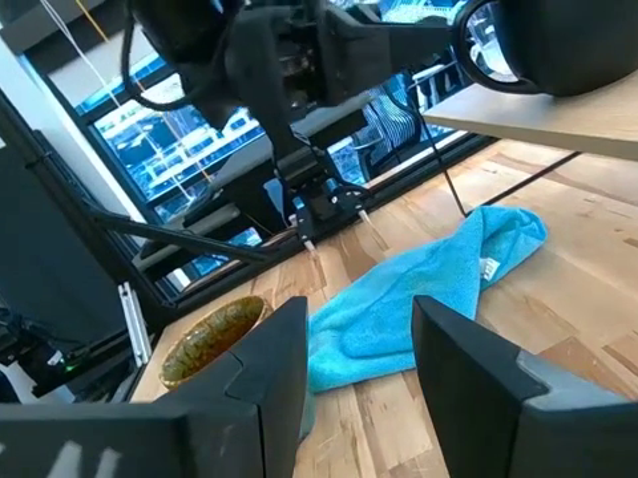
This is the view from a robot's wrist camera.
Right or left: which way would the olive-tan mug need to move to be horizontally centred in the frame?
right

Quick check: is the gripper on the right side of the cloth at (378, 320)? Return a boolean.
false

